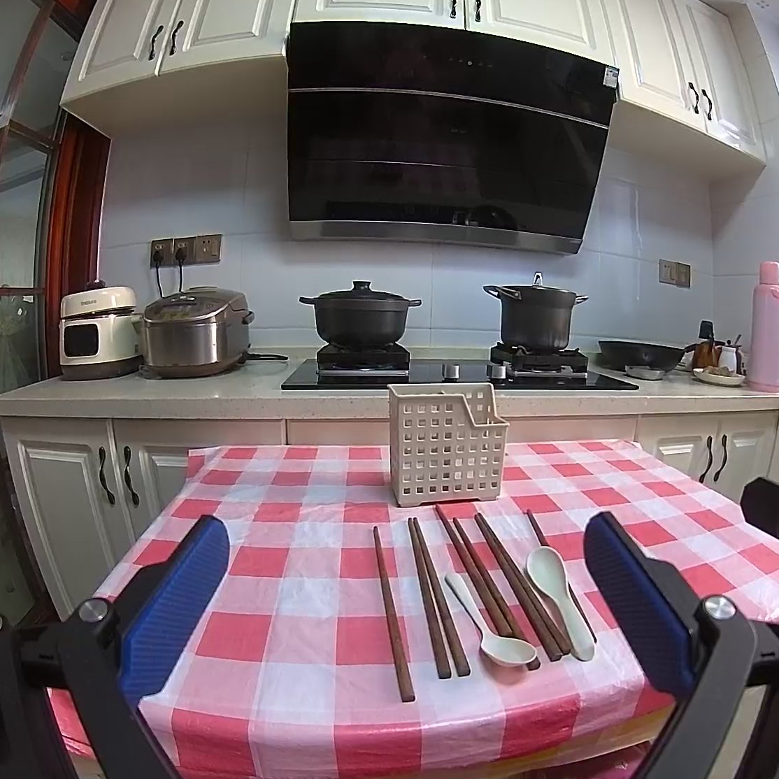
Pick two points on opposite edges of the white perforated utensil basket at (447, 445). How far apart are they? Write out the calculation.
Physical size ~ 15.0 cm
Edge pixels: (390, 445), (505, 443)
Apparent size = sqrt((505 - 390)**2 + (445 - 443)**2) = 115 px
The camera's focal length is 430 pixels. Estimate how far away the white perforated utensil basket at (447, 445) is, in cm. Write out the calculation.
Depth = focal length * physical size / apparent size = 430 * 15.0 / 115 = 56.1 cm
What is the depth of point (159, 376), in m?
0.956
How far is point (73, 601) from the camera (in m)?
0.818
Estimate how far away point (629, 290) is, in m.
1.417
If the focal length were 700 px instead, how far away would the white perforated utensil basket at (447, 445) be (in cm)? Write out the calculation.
Depth = focal length * physical size / apparent size = 700 * 15.0 / 115 = 91.3 cm
